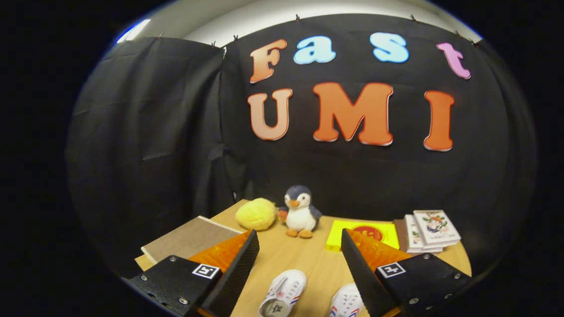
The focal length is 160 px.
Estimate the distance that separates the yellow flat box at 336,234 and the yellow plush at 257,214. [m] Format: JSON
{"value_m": 0.309}
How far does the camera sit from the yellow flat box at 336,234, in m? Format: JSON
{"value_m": 0.483}
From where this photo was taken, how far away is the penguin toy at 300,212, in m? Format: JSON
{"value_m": 0.572}
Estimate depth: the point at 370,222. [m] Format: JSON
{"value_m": 0.541}
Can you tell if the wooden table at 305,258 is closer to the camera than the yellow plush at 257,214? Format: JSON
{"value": true}
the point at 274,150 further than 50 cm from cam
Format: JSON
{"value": true}
